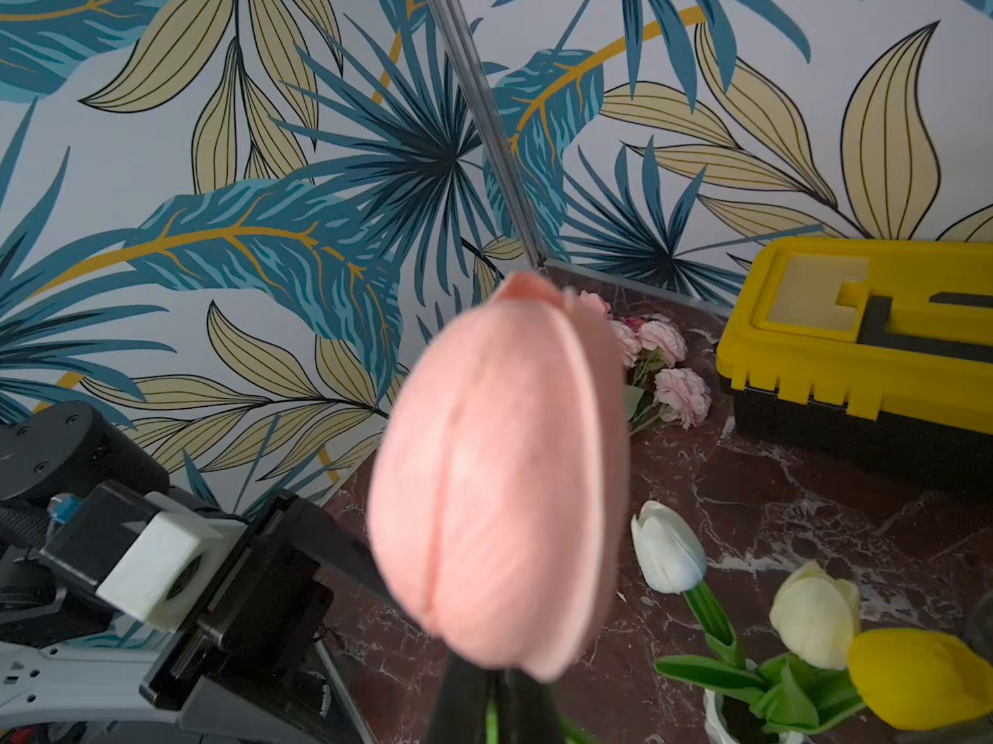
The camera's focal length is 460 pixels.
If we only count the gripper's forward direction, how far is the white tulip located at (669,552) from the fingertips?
0.116 metres
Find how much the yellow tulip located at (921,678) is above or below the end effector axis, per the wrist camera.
0.088 metres down
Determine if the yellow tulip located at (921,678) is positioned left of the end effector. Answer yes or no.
No
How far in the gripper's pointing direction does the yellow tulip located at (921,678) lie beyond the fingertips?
0.045 metres
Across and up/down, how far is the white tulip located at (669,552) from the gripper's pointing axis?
0.095 metres right; 0.102 metres down
